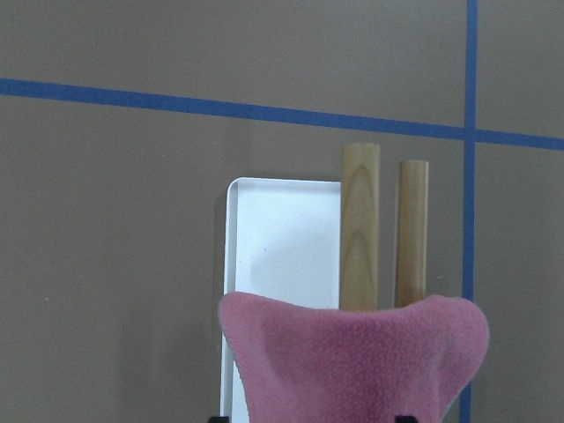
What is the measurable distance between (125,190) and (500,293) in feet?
0.967

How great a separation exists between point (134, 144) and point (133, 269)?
3.12 inches

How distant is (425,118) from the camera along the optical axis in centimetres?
31.6

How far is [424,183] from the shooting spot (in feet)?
0.639

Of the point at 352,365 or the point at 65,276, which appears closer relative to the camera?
the point at 352,365

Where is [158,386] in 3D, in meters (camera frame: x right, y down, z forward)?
(-0.080, 0.111, 0.262)

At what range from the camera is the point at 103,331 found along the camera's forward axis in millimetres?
255

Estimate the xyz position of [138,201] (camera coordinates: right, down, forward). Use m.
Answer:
(-0.092, -0.008, 0.262)

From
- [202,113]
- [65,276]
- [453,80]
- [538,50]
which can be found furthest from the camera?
[538,50]

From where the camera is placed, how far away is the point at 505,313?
0.330m

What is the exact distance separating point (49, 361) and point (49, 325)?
0.072ft

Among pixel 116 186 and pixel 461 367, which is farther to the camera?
pixel 116 186

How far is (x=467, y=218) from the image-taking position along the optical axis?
323 mm

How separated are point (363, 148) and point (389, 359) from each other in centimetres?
7.8

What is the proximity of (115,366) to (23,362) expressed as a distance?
5.2 cm

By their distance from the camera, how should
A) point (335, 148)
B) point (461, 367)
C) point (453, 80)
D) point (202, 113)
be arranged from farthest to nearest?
point (453, 80) → point (335, 148) → point (202, 113) → point (461, 367)

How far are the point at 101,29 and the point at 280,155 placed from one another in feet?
0.456

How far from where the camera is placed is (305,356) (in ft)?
0.483

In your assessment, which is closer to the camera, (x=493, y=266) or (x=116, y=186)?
(x=116, y=186)

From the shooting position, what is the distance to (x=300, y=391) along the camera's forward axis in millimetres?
151

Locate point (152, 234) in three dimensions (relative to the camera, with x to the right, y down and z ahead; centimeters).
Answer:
(-8.3, 1.3, 26.4)

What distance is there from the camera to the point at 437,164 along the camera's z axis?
318 millimetres

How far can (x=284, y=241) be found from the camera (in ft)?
0.932
